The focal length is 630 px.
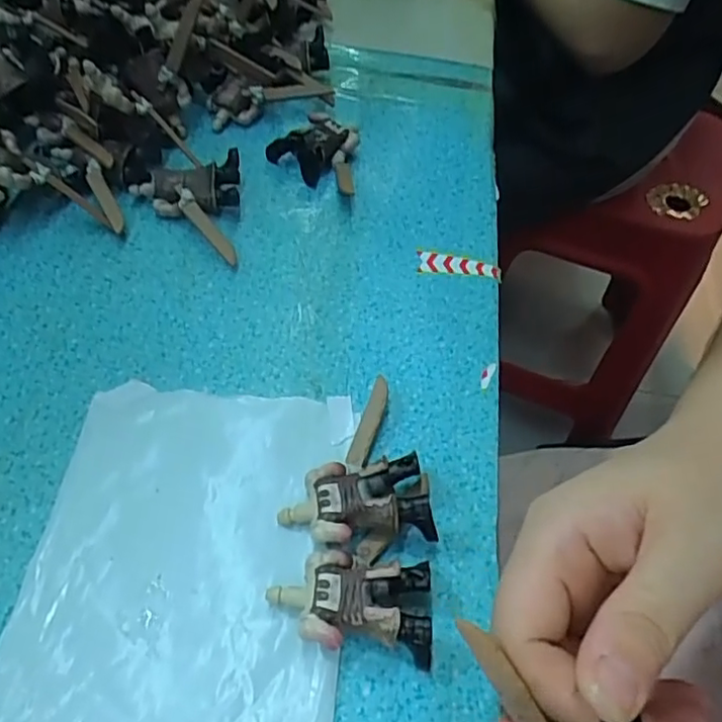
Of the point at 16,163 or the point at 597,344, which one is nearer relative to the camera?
the point at 16,163

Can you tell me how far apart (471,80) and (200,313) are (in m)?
0.287

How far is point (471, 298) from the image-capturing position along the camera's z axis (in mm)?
336

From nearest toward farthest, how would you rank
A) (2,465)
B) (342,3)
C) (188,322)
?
(2,465) → (188,322) → (342,3)

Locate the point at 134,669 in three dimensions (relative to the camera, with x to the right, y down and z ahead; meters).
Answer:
(-0.080, 0.109, 0.221)

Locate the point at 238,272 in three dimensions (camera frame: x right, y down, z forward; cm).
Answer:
(-6.5, -4.7, 32.9)

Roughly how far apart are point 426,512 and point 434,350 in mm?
95

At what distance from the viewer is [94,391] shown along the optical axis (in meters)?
0.283

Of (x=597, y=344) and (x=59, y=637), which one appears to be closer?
(x=59, y=637)

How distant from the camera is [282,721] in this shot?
21.4cm

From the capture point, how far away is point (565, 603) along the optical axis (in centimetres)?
17.8

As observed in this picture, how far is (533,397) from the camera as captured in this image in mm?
1005

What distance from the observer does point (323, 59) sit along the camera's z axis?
16.28 inches

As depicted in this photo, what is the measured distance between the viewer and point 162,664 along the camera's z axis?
8.75 inches

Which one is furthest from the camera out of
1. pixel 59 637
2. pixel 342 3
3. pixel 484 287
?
pixel 342 3

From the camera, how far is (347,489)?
24.9 cm

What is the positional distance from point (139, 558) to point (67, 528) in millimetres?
32

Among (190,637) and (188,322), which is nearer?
(190,637)

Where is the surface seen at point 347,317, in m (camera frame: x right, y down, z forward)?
(-0.007, -0.023, 0.321)

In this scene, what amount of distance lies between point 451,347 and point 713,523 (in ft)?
0.527

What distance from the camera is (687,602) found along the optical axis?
0.168 m

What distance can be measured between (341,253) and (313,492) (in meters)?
0.145

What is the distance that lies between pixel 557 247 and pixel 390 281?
1.782ft
